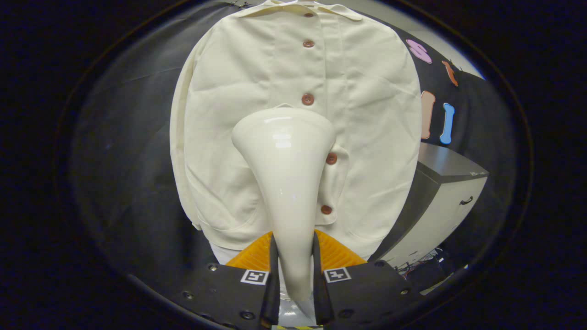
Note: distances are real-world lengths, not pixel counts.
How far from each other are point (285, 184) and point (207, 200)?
0.480 ft

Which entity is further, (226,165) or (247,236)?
(247,236)

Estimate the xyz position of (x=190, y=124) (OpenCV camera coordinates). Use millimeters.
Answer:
(-143, -71, 154)

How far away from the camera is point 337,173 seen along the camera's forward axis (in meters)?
0.183

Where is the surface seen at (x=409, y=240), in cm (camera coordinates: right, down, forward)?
(25.6, 18.1, 23.2)

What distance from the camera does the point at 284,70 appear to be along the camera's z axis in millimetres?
141

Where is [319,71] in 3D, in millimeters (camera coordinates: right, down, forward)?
(26, -135, 139)

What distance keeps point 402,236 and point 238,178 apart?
327 mm

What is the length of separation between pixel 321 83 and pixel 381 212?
222mm

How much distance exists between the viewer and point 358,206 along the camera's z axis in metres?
0.196

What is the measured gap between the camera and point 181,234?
32.5 centimetres

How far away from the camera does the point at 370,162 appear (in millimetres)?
177

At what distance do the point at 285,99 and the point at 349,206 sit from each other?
17.9 cm

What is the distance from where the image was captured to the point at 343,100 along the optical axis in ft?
0.503

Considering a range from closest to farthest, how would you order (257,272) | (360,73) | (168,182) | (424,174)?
(257,272) → (360,73) → (424,174) → (168,182)

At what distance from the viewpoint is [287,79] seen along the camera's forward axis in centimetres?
14.5

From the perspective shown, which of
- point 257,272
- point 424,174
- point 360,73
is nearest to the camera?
point 257,272

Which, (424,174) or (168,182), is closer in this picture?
(424,174)

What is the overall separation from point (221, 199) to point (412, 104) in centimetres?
31.4

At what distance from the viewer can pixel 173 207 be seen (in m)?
0.313

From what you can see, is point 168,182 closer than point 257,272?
No

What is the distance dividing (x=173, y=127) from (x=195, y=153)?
0.081 meters

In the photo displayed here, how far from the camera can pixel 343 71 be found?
13.9cm
